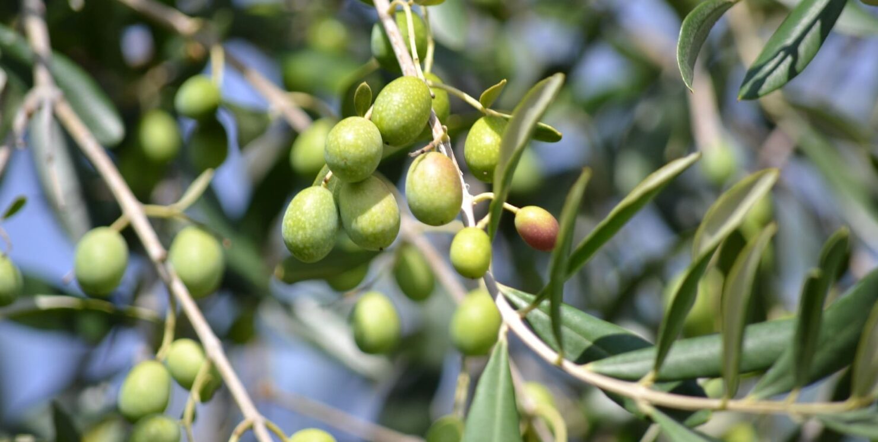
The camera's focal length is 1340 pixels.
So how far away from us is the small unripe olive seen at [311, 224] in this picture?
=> 0.347 metres from the camera.
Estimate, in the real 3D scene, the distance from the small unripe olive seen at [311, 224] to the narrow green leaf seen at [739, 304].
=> Roughly 0.110 metres in a straight line.
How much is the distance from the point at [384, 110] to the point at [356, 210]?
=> About 0.027 metres.
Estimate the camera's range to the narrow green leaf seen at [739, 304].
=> It's about 0.325 metres away.
